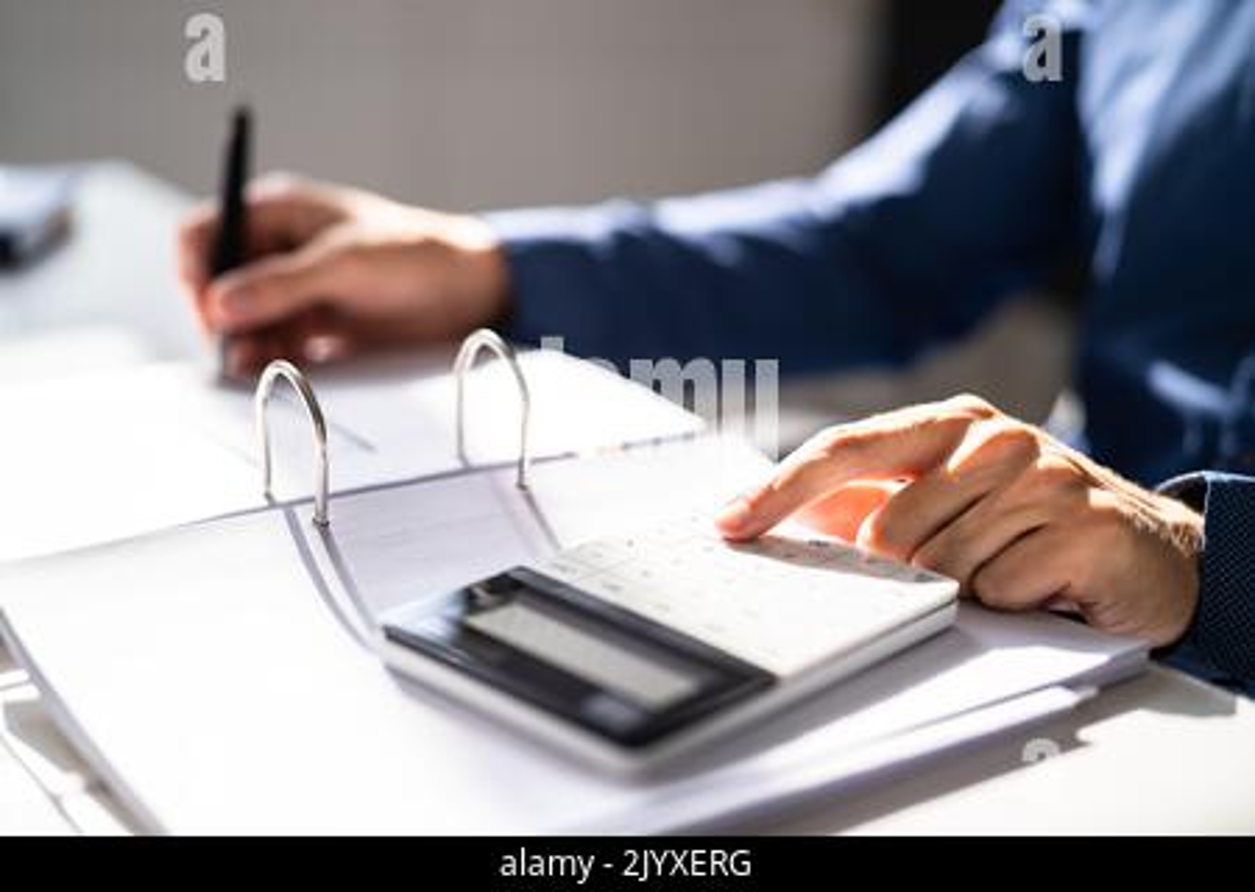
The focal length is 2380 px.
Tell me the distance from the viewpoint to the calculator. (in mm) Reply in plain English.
From the viewpoint of this photo, the calculator is 670 mm away.

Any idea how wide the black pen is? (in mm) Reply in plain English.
Width-wise, the black pen comes in at 13 mm.

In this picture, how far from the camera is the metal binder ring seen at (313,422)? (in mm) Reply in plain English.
The distance from the camera to the metal binder ring seen at (313,422) is 766 mm.

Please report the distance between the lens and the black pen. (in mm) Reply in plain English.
Looking through the camera, the black pen is about 1068 mm away.

